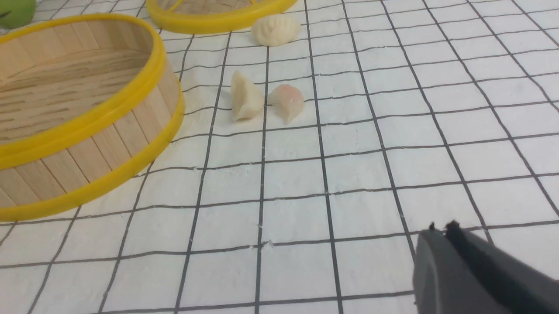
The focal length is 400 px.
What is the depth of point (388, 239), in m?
0.26
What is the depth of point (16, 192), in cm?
29.5
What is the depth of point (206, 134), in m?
0.36
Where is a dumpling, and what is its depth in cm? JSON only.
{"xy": [276, 29], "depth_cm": 47.1}
